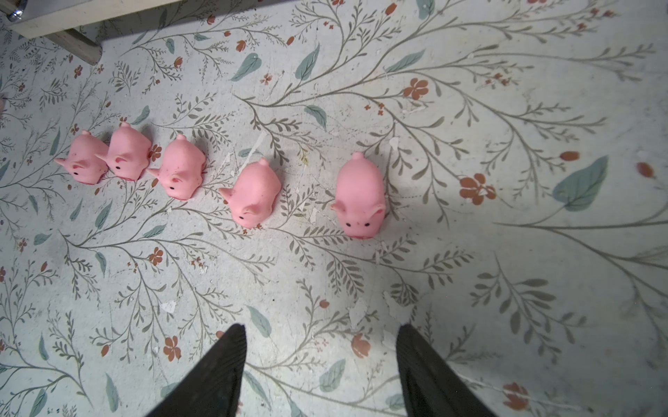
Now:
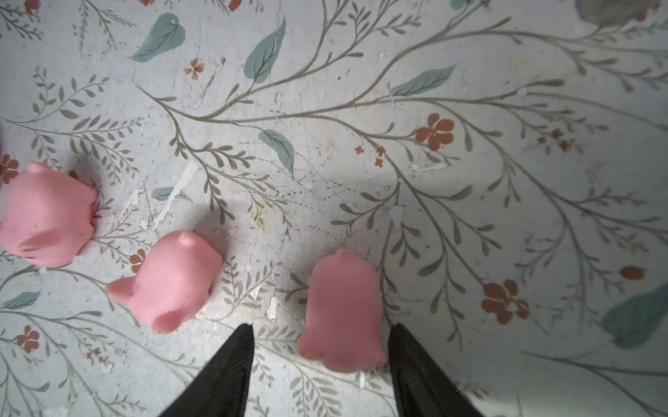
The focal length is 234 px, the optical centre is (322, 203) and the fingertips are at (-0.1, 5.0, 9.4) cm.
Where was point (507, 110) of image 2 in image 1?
[462, 68]
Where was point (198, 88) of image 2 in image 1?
[268, 89]
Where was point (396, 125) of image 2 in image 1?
[390, 89]
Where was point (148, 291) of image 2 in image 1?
[240, 193]
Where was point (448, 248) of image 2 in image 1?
[432, 159]
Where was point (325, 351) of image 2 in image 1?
[349, 221]
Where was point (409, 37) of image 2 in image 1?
[395, 39]
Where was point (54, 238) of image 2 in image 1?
[186, 176]
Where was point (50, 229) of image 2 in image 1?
[185, 170]
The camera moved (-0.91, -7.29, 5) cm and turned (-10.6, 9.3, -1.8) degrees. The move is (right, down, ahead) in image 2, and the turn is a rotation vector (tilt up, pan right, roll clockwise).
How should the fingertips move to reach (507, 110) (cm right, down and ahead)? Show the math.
In image 1: (462, 68)
Lens distortion: small, but non-square pixels can throw off triangulation
Depth by eye ≈ 10.2 cm
Right of the camera ≈ 8.1 cm
Down from the camera ≈ -3.8 cm
Offset = (right, down, depth) - fingertips = (8.1, -3.8, 10.2) - (-0.1, 5.0, 9.4) = (8.2, -8.8, 0.8) cm
Between the fingers? no
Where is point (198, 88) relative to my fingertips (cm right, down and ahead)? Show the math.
In image 1: (268, 89)
Lens distortion: small, but non-square pixels can throw off triangulation
Depth by eye ≈ 12.3 cm
Right of the camera ≈ -6.5 cm
Down from the camera ≈ -5.6 cm
Offset = (right, down, depth) - fingertips = (-6.5, -5.6, 12.3) - (-0.1, 5.0, 9.4) = (-6.4, -10.6, 2.9) cm
Between the fingers? no
